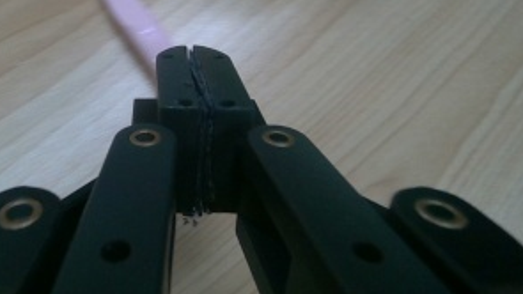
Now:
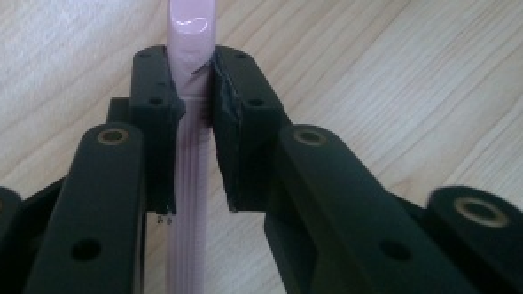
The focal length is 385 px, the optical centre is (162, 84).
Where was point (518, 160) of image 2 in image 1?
[517, 167]
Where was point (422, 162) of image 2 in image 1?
[402, 159]
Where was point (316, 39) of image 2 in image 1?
[263, 24]
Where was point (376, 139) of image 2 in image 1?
[342, 128]
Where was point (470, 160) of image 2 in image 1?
[459, 162]
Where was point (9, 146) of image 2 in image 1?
out of view
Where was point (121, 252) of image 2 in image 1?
on the gripper
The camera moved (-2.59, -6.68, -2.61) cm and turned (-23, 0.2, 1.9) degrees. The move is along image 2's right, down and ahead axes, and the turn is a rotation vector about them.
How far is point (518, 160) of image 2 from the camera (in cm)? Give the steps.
Match in image 1: (517, 167)
Lens distortion: small
Corrected for the turn = (517, 167) rotated by (23, -0.2, -1.9) degrees = (515, -2)
Disparity in y = -2 - 160 = -162 px
Pixels from centre = -2 - 84 = -86 px
Depth = (focal length * move down - pixels from centre * move ahead) / disparity = (385 * (-6.68) - (-86) * (-2.61)) / (-162) = (-2571.8 - 224.46) / (-162) = -2796.26 / (-162) = 17.3 cm
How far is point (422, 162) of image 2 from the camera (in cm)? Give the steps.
Match in image 1: (402, 159)
Lens distortion: small
Corrected for the turn = (402, 159) rotated by (23, -0.2, -1.9) degrees = (402, -6)
Disparity in y = -6 - 162 = -168 px
Pixels from centre = -6 - 84 = -90 px
Depth = (focal length * move down - pixels from centre * move ahead) / disparity = (385 * (-6.68) - (-90) * (-2.61)) / (-168) = (-2571.8 - 234.9) / (-168) = -2806.7 / (-168) = 16.7 cm
